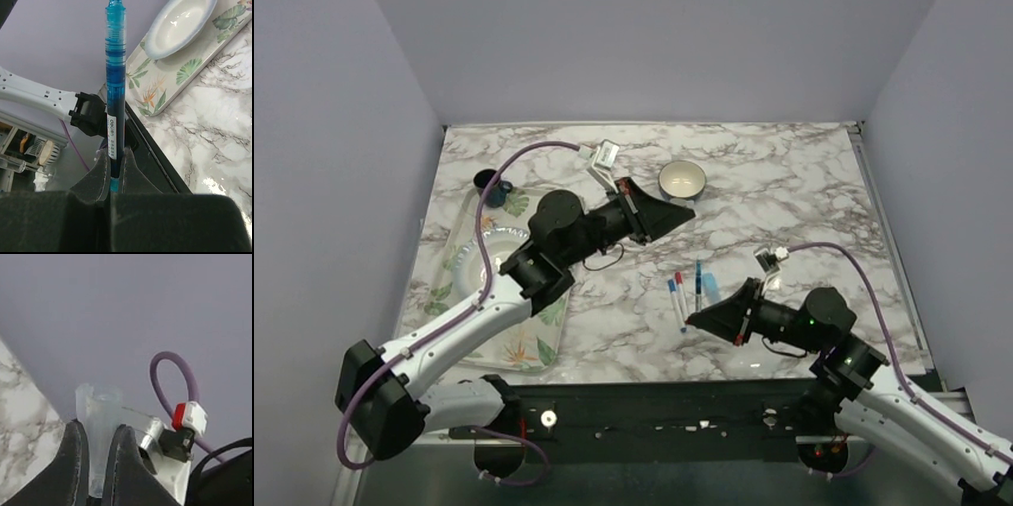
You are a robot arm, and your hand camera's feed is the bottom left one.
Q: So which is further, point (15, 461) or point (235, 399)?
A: point (235, 399)
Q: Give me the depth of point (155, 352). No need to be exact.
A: I'd estimate 75 centimeters.
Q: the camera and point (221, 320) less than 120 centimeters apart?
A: Yes.
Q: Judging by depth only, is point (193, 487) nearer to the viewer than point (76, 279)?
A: Yes.
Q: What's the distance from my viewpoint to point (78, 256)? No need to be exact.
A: The depth is 71 centimeters.
